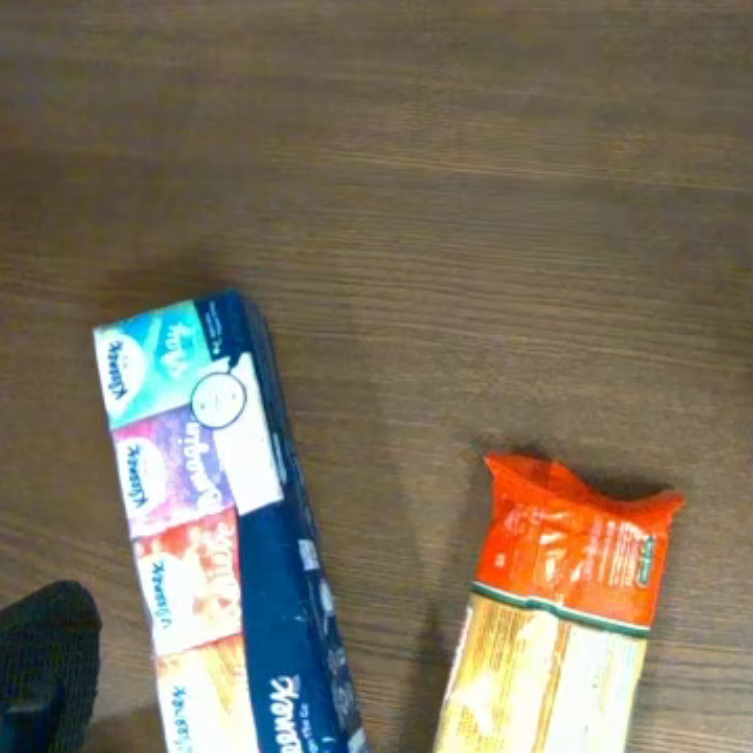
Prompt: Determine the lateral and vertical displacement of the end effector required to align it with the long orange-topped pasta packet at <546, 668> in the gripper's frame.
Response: Right: 3.5 cm, down: 17.5 cm.

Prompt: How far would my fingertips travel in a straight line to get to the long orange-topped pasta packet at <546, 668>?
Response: 22.7 cm.

